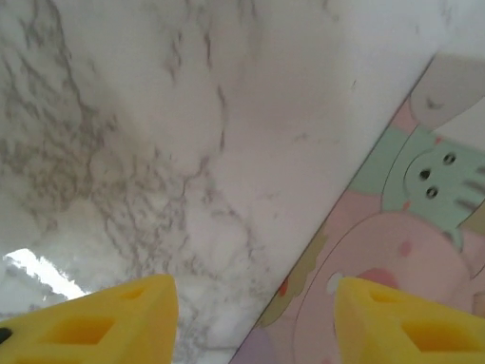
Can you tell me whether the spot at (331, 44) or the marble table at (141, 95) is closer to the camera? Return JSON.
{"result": "marble table at (141, 95)"}
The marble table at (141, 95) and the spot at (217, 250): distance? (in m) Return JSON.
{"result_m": 0.061}
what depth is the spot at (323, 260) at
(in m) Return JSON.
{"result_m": 0.145}
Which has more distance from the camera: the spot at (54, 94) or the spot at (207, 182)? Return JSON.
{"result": "spot at (207, 182)"}
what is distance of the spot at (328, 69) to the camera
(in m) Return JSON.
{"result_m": 0.125}
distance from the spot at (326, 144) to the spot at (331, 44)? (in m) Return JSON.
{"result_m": 0.035}
